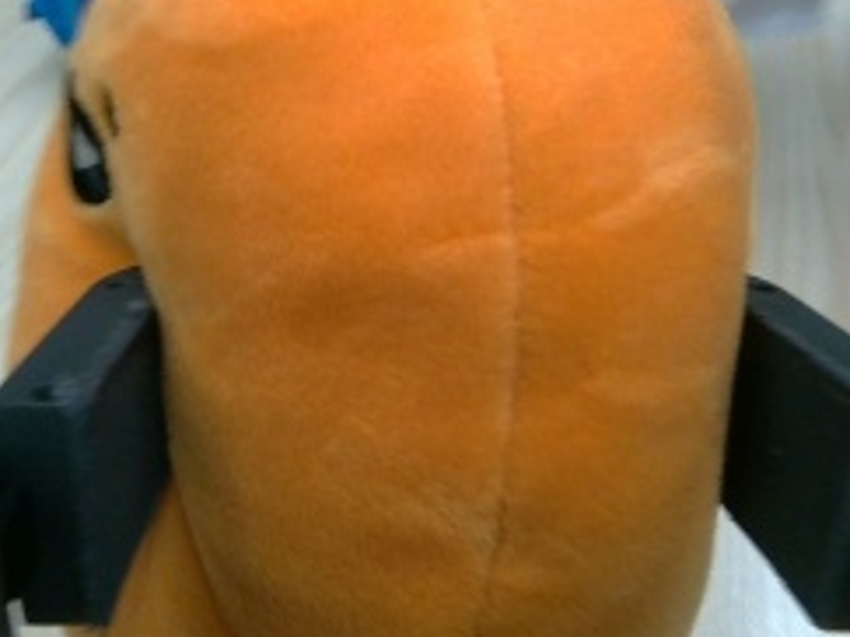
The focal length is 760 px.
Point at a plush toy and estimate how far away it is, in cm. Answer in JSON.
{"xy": [404, 134], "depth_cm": 6.3}
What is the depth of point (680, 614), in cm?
8.0
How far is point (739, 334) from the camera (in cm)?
8.4
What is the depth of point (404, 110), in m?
0.063
